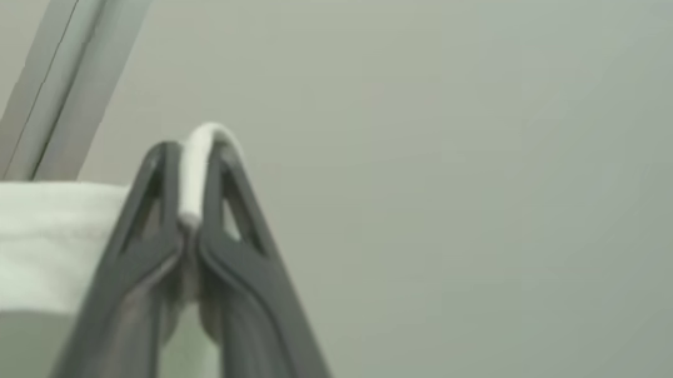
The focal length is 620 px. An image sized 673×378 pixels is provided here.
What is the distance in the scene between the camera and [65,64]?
0.435 metres

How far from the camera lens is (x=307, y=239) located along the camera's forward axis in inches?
17.84

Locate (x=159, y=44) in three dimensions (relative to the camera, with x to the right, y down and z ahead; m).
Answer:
(-0.130, -0.107, 0.433)

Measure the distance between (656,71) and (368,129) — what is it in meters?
0.218

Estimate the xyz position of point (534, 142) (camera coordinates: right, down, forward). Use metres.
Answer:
(0.141, -0.036, 0.486)

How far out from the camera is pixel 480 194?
479mm

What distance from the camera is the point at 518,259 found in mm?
483

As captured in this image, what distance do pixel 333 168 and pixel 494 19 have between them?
0.538 feet

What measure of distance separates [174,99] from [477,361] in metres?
0.284

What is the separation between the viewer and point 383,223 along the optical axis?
465 mm

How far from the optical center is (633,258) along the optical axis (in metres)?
0.499

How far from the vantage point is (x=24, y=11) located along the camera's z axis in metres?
0.425

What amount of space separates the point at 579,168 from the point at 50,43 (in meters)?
0.406

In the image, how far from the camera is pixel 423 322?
46.7 centimetres

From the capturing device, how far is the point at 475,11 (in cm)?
47.7

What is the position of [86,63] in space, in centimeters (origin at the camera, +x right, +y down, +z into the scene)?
(-19.0, -9.6, 43.8)

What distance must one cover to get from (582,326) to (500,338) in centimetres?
6.0

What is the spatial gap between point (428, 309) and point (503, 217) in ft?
0.284
